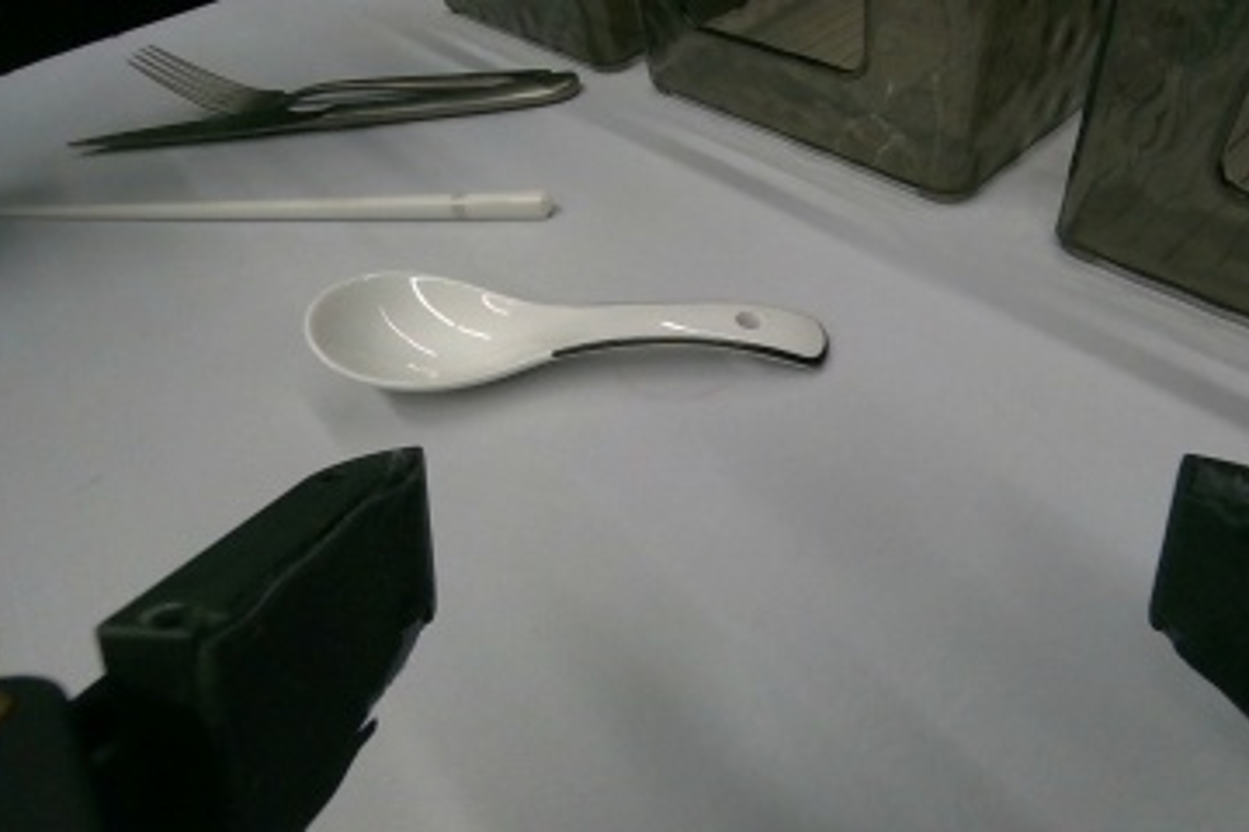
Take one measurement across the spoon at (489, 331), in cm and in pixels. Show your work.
Real span ≈ 13.3 cm
Endpoints: (307, 331), (823, 331)
Span in pixels = 823 - 307 = 516 px
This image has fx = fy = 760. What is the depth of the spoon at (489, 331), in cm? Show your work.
Depth = focal length * real span / span in pixels = 760 * 13.3 / 516 = 19.6 cm
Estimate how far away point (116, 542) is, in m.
0.187
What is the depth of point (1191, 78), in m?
0.160
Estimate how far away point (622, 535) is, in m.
0.165
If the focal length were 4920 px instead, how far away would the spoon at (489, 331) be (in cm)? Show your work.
Depth = focal length * real span / span in pixels = 4920 * 13.3 / 516 = 126.8 cm
